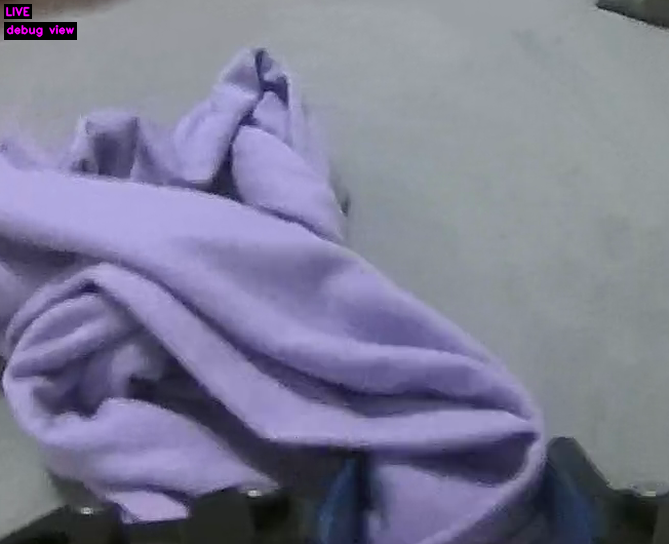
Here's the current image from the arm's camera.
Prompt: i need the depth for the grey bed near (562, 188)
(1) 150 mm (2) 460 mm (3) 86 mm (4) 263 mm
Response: (4)

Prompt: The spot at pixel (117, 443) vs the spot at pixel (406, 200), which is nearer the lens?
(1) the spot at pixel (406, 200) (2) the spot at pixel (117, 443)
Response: (2)

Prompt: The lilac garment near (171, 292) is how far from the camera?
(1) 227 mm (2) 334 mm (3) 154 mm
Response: (3)

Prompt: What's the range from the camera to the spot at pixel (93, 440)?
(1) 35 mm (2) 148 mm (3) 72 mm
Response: (2)

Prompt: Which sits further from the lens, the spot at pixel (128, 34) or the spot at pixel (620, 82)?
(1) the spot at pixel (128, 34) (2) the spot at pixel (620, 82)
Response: (1)

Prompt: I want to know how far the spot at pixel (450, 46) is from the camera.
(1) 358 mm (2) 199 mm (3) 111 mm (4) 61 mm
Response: (1)

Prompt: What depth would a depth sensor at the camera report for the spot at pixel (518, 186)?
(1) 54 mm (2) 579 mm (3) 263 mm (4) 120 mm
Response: (3)

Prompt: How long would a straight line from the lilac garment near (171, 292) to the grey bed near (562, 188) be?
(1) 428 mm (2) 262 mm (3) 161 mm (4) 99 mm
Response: (3)

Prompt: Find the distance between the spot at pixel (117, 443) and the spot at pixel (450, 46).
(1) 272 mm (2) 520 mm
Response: (1)

